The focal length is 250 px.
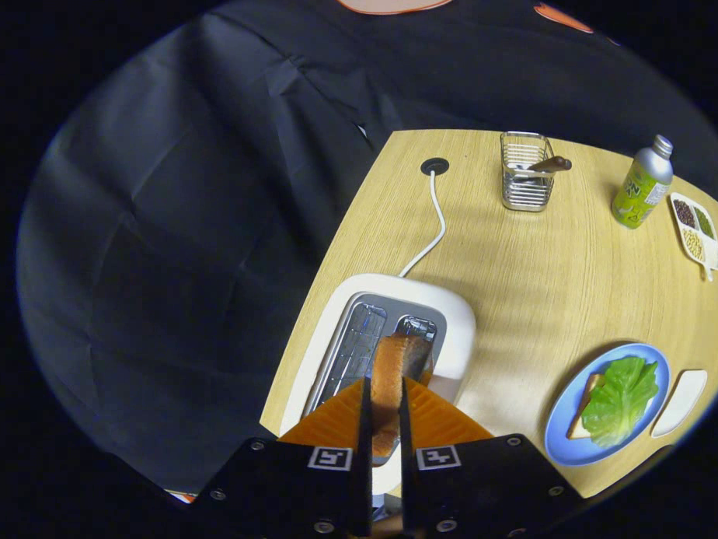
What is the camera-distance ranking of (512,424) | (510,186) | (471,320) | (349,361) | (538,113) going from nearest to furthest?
(471,320)
(349,361)
(512,424)
(510,186)
(538,113)

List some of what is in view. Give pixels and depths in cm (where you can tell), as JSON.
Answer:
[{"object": "wire basket", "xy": [527, 173]}, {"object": "small white tray", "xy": [682, 402]}, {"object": "blue plate", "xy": [565, 423], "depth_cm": 17.0}, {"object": "green bottle", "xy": [642, 185]}, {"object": "wooden table", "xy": [542, 274], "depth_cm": 28.2}, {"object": "white toaster", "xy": [451, 313], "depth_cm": 16.6}]

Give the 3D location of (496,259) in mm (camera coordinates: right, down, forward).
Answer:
(194, -18, 326)

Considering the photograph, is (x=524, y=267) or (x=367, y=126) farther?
(x=367, y=126)

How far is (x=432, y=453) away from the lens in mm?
59

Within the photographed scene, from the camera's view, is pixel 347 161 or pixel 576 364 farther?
pixel 347 161

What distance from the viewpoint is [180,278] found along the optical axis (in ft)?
1.78

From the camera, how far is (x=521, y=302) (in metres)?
0.28

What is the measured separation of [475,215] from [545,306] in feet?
0.65

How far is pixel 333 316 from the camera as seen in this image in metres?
0.21

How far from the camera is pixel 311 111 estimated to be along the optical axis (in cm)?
62.0

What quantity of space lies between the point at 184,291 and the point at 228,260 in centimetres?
16.3

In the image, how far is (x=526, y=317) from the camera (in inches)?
10.75

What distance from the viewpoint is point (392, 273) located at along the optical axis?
0.40 metres

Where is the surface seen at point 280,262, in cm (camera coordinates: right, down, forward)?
(-25.5, -2.7, 79.6)

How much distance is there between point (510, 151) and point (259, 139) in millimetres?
649

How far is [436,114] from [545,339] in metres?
0.73

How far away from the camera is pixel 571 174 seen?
299 mm
